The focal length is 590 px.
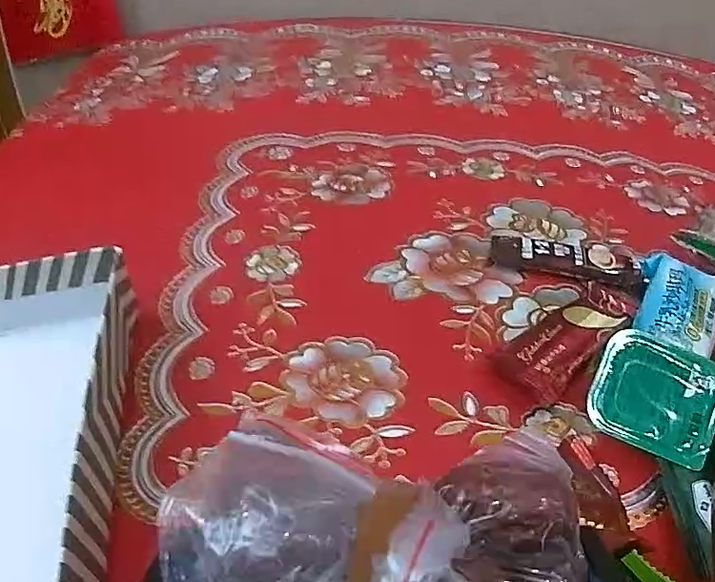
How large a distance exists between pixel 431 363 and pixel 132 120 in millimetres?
326

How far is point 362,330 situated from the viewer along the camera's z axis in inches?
10.00

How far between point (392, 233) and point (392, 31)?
1.215 feet

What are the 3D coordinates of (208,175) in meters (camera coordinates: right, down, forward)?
(-0.093, -0.074, 0.356)

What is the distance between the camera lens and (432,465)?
0.669ft

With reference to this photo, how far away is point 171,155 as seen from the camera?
37.8cm

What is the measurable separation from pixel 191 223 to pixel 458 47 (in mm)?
366

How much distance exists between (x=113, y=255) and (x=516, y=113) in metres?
0.32

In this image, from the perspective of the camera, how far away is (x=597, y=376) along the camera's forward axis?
0.21 m

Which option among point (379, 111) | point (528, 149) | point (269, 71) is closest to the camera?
point (528, 149)

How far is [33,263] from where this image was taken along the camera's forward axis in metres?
0.23

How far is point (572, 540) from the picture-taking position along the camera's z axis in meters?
0.09

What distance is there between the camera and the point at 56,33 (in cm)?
60.7

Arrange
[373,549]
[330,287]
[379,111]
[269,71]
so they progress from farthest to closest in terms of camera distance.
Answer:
1. [269,71]
2. [379,111]
3. [330,287]
4. [373,549]

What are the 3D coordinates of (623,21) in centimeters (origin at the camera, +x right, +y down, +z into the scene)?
(30.9, -33.7, 60.2)

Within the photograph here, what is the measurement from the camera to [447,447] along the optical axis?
0.21 meters

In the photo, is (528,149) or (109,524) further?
(528,149)

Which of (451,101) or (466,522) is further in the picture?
(451,101)

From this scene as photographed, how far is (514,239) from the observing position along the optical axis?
29.8cm

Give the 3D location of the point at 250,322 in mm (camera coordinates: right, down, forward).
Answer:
(-48, 13, 258)

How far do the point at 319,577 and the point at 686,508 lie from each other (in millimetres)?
164

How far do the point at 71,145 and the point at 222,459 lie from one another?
0.39m

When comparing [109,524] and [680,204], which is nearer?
[109,524]
